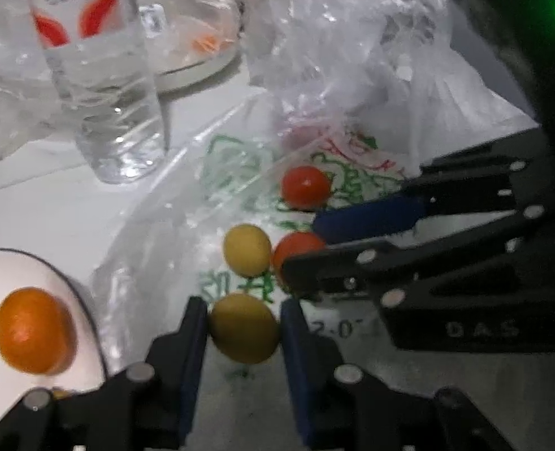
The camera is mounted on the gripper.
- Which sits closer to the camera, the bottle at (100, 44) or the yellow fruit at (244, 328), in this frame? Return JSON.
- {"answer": "yellow fruit"}
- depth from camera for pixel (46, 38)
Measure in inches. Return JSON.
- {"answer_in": 5.5}
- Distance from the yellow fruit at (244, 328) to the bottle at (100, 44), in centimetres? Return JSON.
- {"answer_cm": 16.6}
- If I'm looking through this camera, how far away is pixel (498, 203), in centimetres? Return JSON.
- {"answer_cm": 13.3}
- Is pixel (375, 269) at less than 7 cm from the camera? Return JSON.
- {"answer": false}
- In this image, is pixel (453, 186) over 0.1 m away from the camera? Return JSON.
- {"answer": true}
